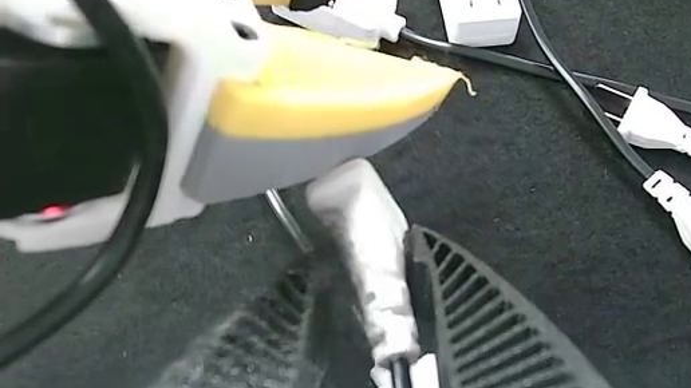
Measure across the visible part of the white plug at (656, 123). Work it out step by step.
Actual size ≈ 1.9 cm
Opposite edges: (640, 146), (668, 107)
Apparent size = √((668 - 640)² + (146 - 107)²) = 48 px
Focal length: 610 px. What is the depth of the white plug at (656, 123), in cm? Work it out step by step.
Depth = focal length × actual size / apparent size = 610 × 1.9 / 48 = 24.1 cm
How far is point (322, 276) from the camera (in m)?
0.113
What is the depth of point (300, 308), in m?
0.103
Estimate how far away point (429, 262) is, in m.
0.117
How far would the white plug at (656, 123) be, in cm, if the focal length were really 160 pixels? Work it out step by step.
Depth = focal length × actual size / apparent size = 160 × 1.9 / 48 = 6.3 cm
